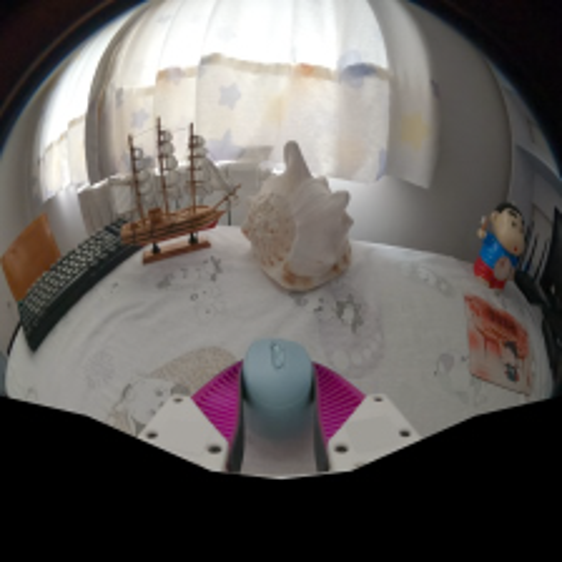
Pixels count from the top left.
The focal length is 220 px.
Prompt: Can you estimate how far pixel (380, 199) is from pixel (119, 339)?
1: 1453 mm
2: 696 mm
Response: 2

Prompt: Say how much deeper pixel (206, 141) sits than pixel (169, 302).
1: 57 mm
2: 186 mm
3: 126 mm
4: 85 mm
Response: 2

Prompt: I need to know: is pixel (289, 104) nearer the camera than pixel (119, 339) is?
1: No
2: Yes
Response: 1

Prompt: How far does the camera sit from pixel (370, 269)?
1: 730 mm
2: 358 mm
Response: 2

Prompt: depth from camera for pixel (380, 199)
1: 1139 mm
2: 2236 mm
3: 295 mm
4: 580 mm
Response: 4

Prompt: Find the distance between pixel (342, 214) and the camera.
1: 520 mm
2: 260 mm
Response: 2

